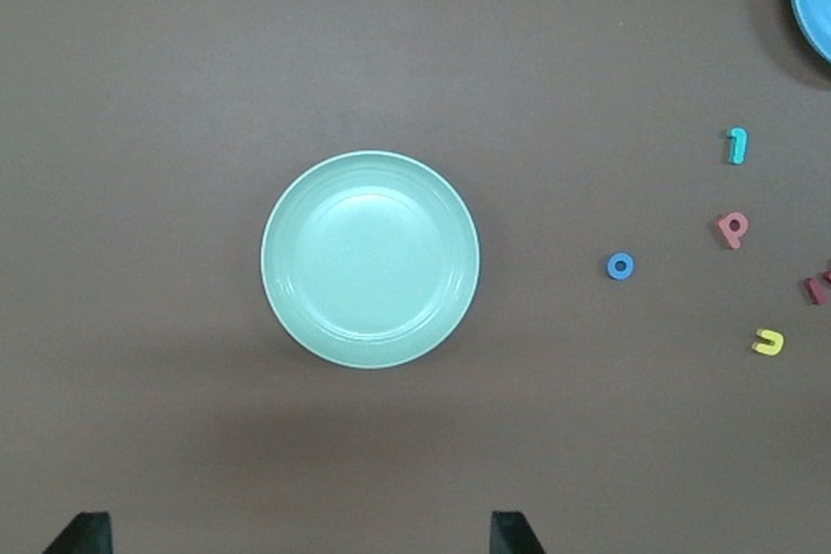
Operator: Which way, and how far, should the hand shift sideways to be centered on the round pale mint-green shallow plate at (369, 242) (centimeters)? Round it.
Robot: Best guess: 3 centimeters to the right.
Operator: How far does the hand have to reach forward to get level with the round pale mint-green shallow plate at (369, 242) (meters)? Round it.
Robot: Something like 0.44 meters.
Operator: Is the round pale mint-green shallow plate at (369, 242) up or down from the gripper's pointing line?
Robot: Move up.
